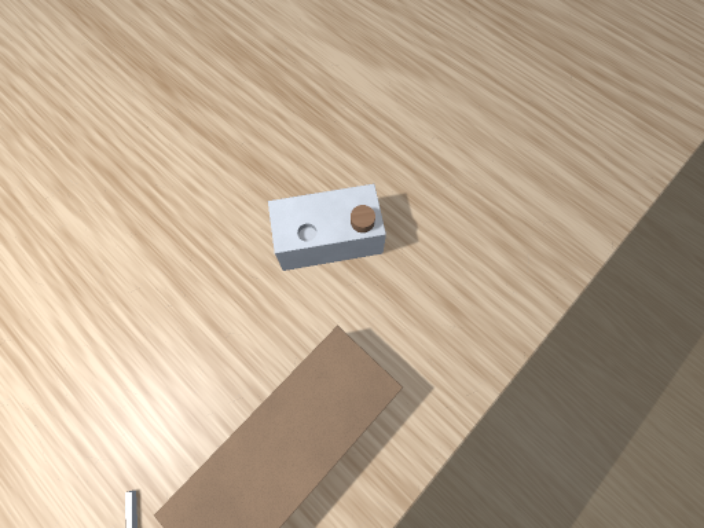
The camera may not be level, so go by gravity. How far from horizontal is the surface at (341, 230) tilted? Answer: 0°.
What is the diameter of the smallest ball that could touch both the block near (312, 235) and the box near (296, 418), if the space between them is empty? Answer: 7.5 centimetres.
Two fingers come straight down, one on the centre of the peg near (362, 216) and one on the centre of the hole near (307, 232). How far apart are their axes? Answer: 5.3 centimetres.
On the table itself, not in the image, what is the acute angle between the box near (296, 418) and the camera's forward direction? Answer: 45°.
